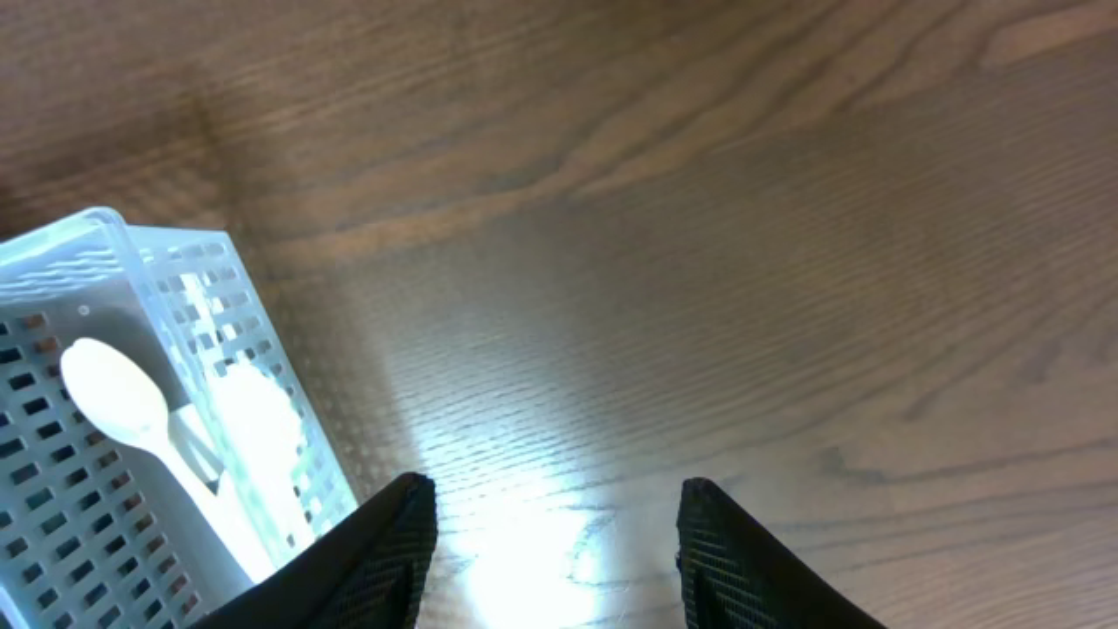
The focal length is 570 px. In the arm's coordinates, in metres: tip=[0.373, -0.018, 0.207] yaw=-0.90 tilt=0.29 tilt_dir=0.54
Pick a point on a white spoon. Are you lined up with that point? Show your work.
White spoon: pixel (117, 399)
Going straight down, the gripper lands at: (540, 320)
Gap right in the picture ~ -0.221 m
Gap up in the picture ~ -0.039 m
Picture right, in the arm's axes = (cos(yaw), sin(yaw)) = (cos(-0.90), sin(-0.90)) = (0.622, -0.783)
Picture up, in the arm's axes = (-sin(yaw), cos(yaw)) = (0.783, 0.622)
Move = gap right * picture right + gap up * picture up = -0.221 * (0.622, -0.783) + (-0.039) * (0.783, 0.622) = (-0.168, 0.149) m
Target = tip + move = (0.373, -0.018) + (-0.168, 0.149) = (0.205, 0.131) m
Distance to move = sqrt((-0.168)**2 + 0.149**2) = 0.225 m
Lined up (within 0.02 m)? 0.225 >= 0.02, so no
